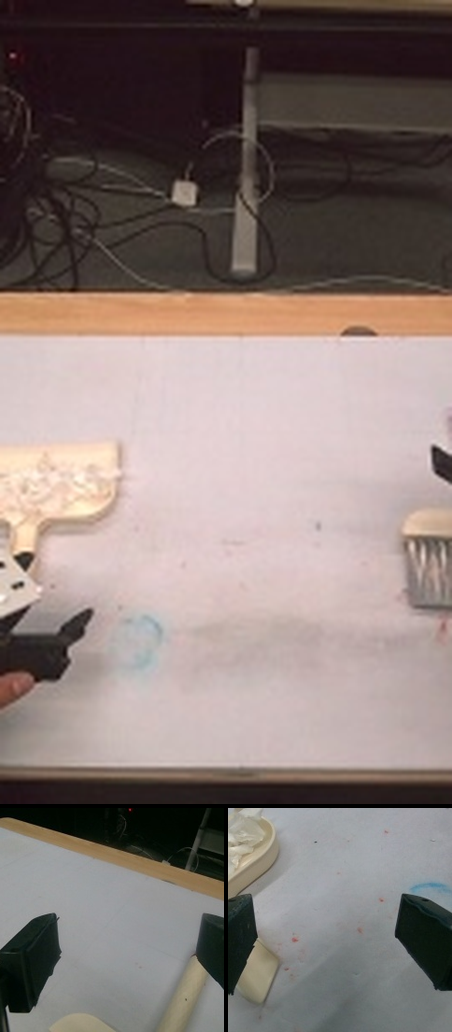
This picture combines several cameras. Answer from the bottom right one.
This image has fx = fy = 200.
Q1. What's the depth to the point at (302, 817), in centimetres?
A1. 20.4 centimetres

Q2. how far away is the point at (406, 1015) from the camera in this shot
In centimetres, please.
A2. 11.8 centimetres

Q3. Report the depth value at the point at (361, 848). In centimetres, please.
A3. 17.9 centimetres

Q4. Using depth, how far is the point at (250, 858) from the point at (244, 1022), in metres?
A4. 0.133 metres

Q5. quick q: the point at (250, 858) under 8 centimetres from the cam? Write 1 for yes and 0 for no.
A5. 0

